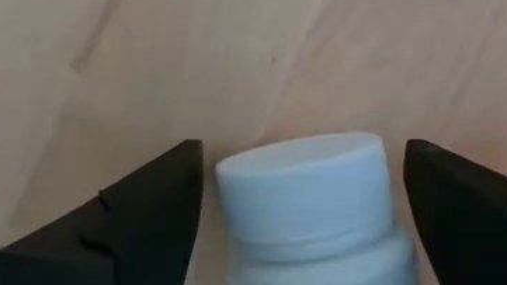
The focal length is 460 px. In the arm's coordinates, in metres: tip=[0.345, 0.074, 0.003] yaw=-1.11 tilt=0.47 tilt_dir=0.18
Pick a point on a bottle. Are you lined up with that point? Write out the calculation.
Bottle: at (322, 261)
Going straight down, the gripper lands at: (301, 156)
Offset right in the picture ≈ -0.001 m
Offset up in the picture ≈ -0.018 m
Picture right, in the arm's axes = (cos(yaw), sin(yaw)) = (cos(-1.11), sin(-1.11)) = (0.445, -0.896)
Picture up, in the arm's axes = (-sin(yaw), cos(yaw)) = (0.896, 0.445)
Move = offset right × picture right + offset up × picture up = -0.001 × (0.445, -0.896) + (-0.018) × (0.896, 0.445) = (-0.017, -0.007) m
Goal = tip + move = (0.345, 0.074) + (-0.017, -0.007) = (0.328, 0.067) m
Length of the move = √((-0.017)² + (-0.007)²) = 0.018 m
Lined up (within 0.02 m)? 0.018 < 0.02, so yes
